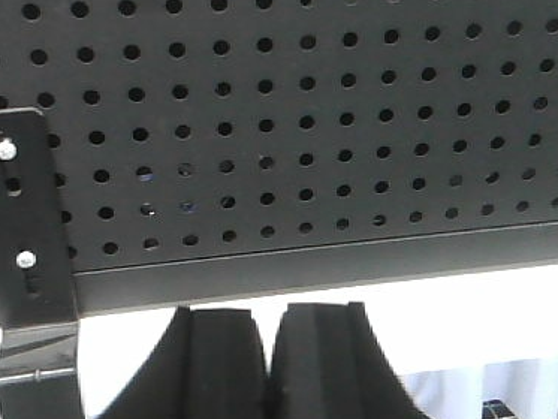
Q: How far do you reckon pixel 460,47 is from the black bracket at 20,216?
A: Around 179 mm.
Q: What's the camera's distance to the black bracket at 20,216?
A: Around 279 mm.
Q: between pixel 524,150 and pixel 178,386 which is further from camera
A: Pixel 524,150.
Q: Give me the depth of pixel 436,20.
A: Around 274 mm.
